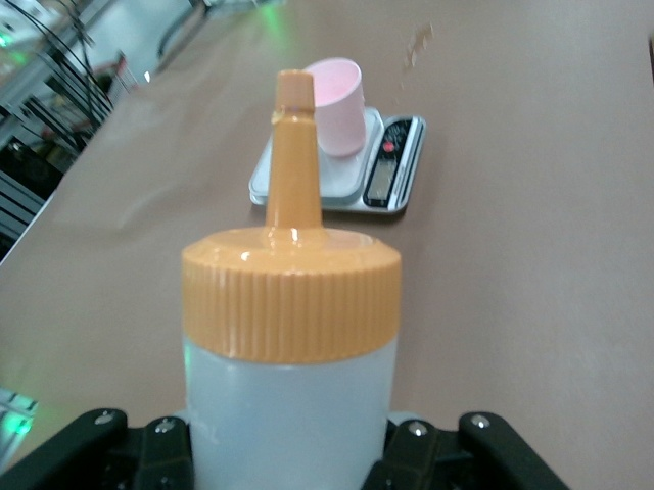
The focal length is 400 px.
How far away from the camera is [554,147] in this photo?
0.423 m

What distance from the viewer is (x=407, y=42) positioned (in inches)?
23.94

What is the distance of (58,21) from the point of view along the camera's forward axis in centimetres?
127.0

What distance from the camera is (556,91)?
46.4cm

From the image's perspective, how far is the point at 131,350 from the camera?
1.502 ft

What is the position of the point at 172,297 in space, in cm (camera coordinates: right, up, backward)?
(-19.2, -6.2, -48.1)

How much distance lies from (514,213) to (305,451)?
1.232 ft

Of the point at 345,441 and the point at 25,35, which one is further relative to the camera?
the point at 25,35

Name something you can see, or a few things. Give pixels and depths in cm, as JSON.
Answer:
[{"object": "bottle", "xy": [291, 306], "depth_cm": 7.3}, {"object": "scale", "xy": [393, 179], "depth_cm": 44.3}, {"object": "cup", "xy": [339, 101], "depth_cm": 39.0}]

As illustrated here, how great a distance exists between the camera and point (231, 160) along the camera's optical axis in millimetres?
587

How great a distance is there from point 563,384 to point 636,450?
5.6 centimetres

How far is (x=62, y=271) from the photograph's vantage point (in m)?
0.577

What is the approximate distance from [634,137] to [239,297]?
47.8 cm

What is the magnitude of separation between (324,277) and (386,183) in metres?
0.383

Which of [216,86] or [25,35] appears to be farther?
[25,35]

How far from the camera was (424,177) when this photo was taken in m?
0.457

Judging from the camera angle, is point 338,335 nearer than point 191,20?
Yes

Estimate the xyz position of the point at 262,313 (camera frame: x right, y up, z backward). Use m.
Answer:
(-0.012, -0.012, -0.073)
